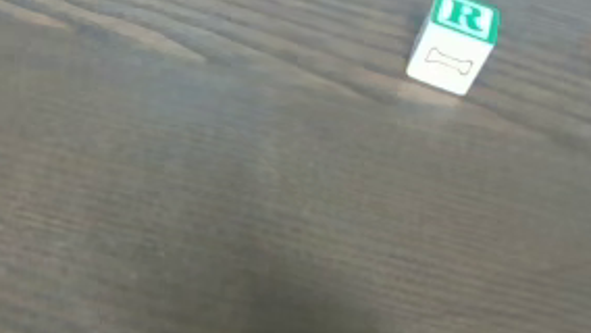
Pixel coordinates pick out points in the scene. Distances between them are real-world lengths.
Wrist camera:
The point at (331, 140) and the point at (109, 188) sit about 95 mm from each other.
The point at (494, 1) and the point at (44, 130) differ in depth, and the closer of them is the point at (44, 130).
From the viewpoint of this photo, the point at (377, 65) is 325 mm away.
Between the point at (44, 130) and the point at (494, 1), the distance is 249 mm.
